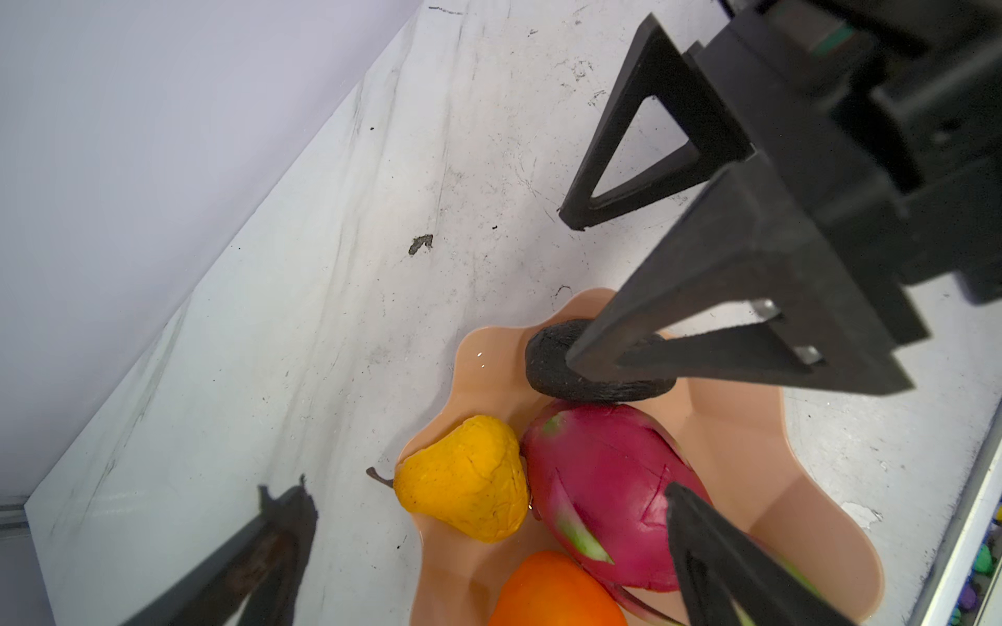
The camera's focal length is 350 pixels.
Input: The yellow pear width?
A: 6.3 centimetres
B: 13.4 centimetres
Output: A: 6.3 centimetres
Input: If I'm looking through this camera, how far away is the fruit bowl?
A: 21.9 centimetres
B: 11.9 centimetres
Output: A: 21.9 centimetres
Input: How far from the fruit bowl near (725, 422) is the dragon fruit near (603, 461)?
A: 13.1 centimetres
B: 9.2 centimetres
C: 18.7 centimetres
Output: B: 9.2 centimetres
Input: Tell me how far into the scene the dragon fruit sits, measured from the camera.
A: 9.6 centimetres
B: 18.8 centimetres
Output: B: 18.8 centimetres
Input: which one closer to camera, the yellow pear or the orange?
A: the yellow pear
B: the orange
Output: B: the orange
